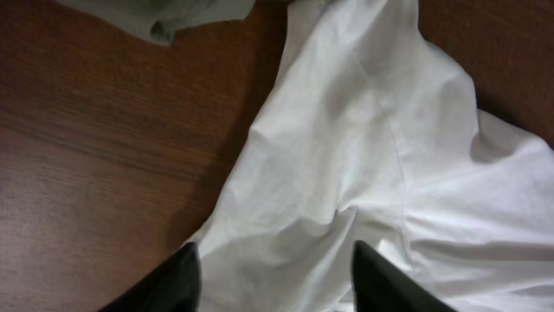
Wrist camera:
From the viewpoint of this photo, the spot at [373, 15] is 16.2cm away.
Of the spot at [87, 153] and the spot at [443, 289], the one with the larger depth is the spot at [443, 289].
The camera's distance to the spot at [306, 110] comes out to 17.3cm.
The spot at [125, 211] lies at a distance from the spot at [521, 161] of about 27.8cm.
